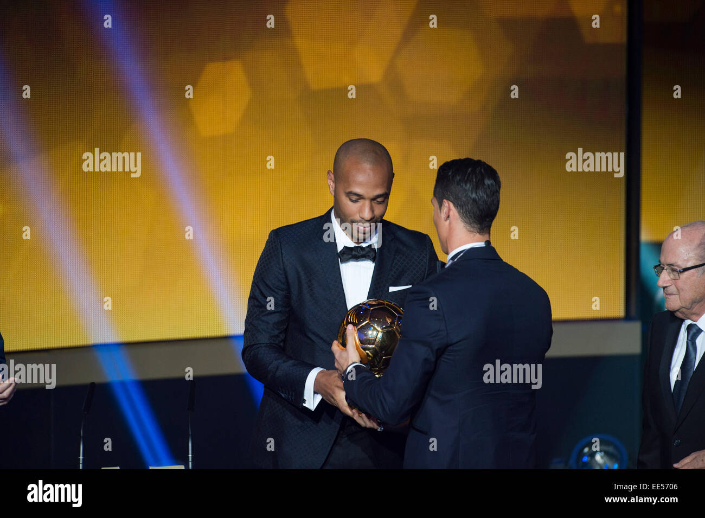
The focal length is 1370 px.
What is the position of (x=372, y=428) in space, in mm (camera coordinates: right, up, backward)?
(72, -597, -4812)

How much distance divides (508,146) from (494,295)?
5.43 meters

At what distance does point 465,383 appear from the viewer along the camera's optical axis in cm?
396

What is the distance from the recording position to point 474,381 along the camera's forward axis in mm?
3971

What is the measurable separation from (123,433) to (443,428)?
4805mm

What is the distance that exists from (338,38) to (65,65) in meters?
1.76

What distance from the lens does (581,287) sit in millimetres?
9414

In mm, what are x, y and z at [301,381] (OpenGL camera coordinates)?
(-175, -417, -4680)

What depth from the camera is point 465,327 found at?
389cm

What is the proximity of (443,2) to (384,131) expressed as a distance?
3.10 feet

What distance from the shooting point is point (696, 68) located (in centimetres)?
952

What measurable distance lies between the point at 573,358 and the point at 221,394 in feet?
7.82

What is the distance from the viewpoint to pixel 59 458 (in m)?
8.23

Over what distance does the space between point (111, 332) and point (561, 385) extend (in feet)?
9.88

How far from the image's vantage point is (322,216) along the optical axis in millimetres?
5191

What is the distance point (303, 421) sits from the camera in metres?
4.90

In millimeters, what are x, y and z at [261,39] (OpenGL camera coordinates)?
(-583, 1410, -8781)

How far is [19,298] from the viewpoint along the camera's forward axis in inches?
326
